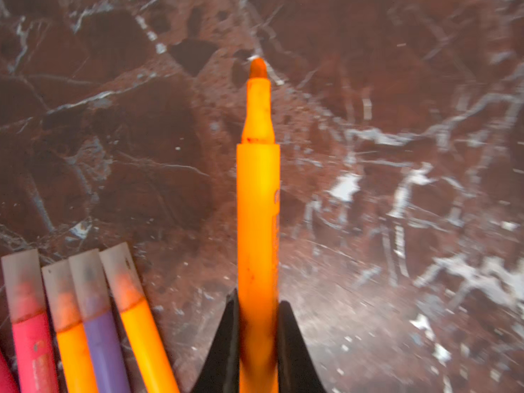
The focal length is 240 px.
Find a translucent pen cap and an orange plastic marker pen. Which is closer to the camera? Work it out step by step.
Translucent pen cap: pixel (116, 258), depth ≈ 14.1 cm
Orange plastic marker pen: pixel (257, 148), depth ≈ 7.6 cm
Depths: 7.6 < 14.1
Answer: orange plastic marker pen
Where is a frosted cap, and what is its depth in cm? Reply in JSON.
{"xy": [22, 275], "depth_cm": 13.8}
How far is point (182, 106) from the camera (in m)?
0.15
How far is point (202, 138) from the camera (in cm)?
15.5
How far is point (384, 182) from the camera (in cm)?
16.1
